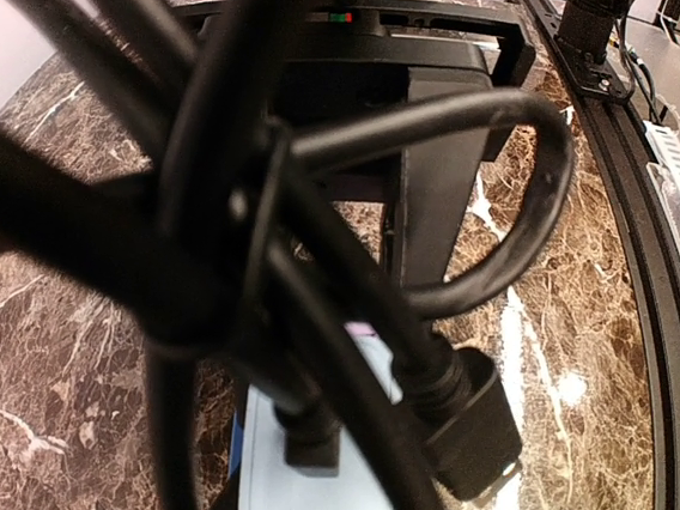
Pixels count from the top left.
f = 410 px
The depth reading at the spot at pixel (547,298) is 23.4 cm.
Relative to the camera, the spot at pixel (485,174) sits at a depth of 29.3 cm.
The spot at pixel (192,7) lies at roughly 9.1 cm from the camera.
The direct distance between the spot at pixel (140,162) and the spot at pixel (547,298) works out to 32.4 cm.
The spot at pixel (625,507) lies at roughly 16.0 cm from the camera.
